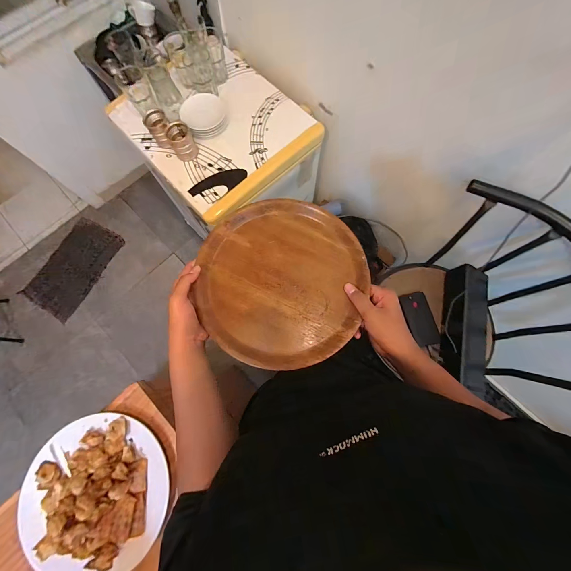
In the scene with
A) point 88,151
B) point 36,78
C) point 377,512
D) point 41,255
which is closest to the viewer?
point 377,512

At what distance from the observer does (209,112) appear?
2.825ft

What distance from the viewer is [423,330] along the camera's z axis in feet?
2.43

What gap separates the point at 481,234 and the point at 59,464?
109.3cm

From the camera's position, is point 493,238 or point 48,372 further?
point 48,372

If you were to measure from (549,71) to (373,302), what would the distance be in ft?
1.92

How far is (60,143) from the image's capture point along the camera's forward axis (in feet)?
4.27

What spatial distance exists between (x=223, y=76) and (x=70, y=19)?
2.561 ft

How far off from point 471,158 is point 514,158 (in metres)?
0.09

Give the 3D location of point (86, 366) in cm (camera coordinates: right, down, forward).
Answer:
(-115.1, 46.9, 149.5)

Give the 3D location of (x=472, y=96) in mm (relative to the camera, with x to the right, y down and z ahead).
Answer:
(449, -453, 621)

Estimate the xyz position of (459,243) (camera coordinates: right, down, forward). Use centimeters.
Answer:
(55.0, -13.2, 81.9)

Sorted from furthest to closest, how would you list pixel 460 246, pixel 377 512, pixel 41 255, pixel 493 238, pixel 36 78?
pixel 41 255, pixel 36 78, pixel 460 246, pixel 493 238, pixel 377 512

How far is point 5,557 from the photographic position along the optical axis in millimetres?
452

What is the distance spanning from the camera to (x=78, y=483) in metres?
0.42

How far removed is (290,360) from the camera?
1.353 ft

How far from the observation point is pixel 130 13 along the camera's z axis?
1.09 meters

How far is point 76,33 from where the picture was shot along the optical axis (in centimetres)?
110.1

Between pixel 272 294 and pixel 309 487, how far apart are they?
307mm

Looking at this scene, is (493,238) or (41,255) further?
(41,255)

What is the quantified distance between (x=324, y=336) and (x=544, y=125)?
0.65 m

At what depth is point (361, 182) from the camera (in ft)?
3.40

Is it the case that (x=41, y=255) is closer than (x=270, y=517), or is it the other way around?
(x=270, y=517)
